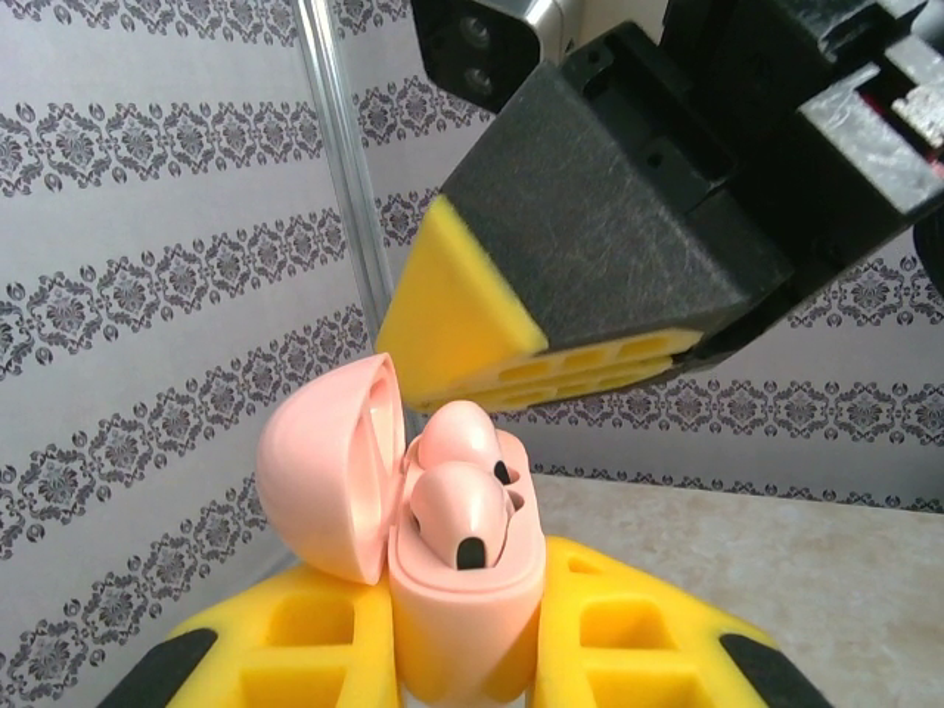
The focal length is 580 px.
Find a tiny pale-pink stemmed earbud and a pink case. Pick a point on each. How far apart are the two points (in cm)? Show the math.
Tiny pale-pink stemmed earbud: at (460, 508), depth ~ 7.0 cm
Pink case: at (335, 472), depth ~ 6.6 cm
Gap across the image ~ 1.5 cm
Depth gap = 7.0 - 6.6 = 0.4 cm
Total distance = sqrt(gap across the image**2 + depth gap**2) = sqrt(1.5**2 + 0.4**2) = 1.6 cm
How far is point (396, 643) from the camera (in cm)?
7.1
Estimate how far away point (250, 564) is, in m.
0.664
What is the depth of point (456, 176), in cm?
10.6
